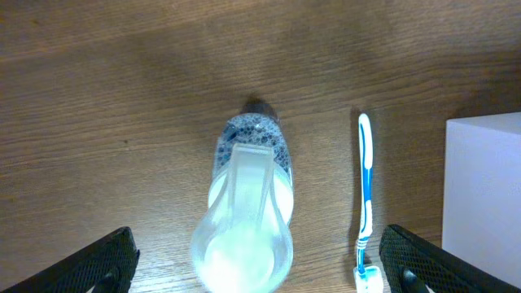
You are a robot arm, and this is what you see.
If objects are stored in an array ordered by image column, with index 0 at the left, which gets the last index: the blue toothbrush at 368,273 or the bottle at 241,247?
the blue toothbrush
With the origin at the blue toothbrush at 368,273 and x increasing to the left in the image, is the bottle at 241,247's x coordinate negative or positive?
positive
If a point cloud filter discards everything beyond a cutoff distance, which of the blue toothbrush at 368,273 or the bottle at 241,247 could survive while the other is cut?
the bottle
